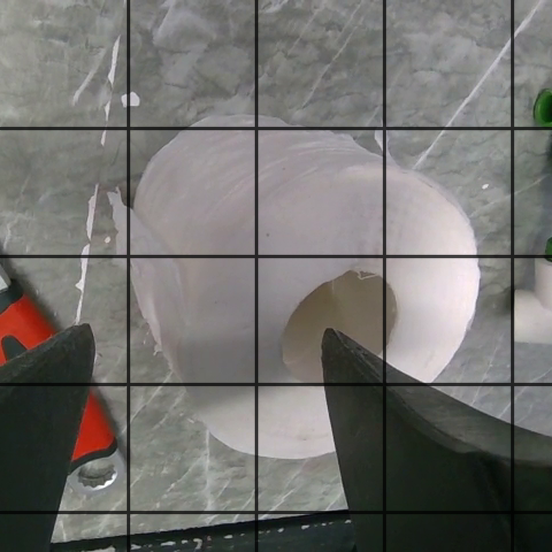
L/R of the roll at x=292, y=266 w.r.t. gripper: Right
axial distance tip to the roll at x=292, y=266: 0.8 cm
